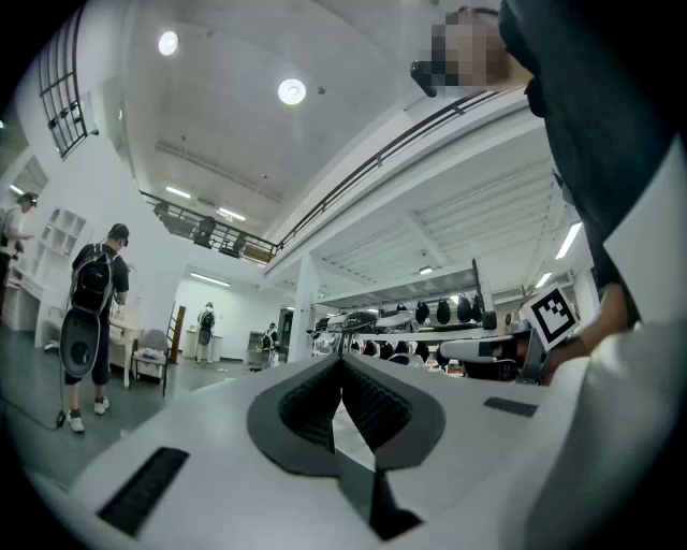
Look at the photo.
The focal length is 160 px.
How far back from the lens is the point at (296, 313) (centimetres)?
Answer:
212.2 centimetres
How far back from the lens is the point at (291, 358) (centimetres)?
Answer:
189.3 centimetres
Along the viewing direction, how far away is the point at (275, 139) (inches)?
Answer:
137.0 inches
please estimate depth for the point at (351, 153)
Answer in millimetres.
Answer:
3098 millimetres
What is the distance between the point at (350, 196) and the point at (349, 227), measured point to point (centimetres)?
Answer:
36.2 centimetres
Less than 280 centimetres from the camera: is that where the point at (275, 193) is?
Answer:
No
